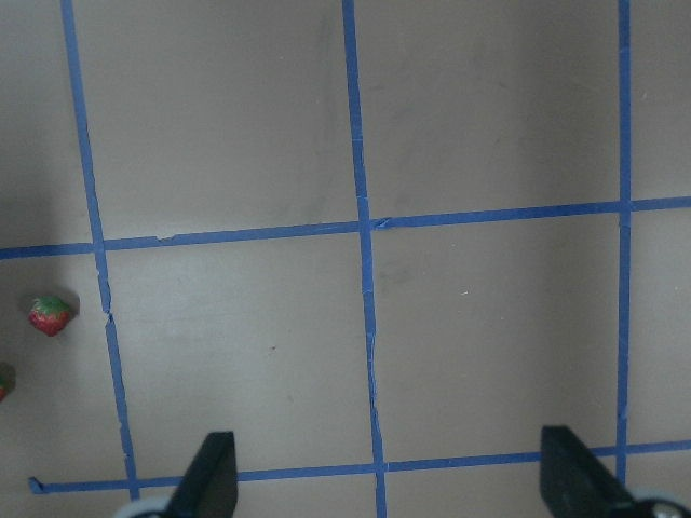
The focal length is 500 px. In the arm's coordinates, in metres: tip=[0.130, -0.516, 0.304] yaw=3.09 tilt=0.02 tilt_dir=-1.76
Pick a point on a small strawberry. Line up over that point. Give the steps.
Small strawberry: at (49, 315)
Spot straight below the gripper: (362, 295)
Offset right in the image ~ -0.277 m
Offset up in the image ~ -0.007 m
Image right, in the arm's axes = (cos(yaw), sin(yaw)) = (cos(3.09), sin(3.09)) = (-0.999, 0.052)
Image up, in the arm's axes = (-sin(yaw), cos(yaw)) = (-0.052, -0.999)
Move = offset right * image right + offset up * image up = -0.277 * (-0.999, 0.052) + (-0.007) * (-0.052, -0.999) = (0.277, -0.007) m
New position = tip + move = (0.130, -0.516) + (0.277, -0.007) = (0.407, -0.523) m
Distance to move = sqrt(0.277**2 + (-0.007)**2) = 0.277 m
Lined up before the move (within 0.02 m)? 0.277 >= 0.02, so no
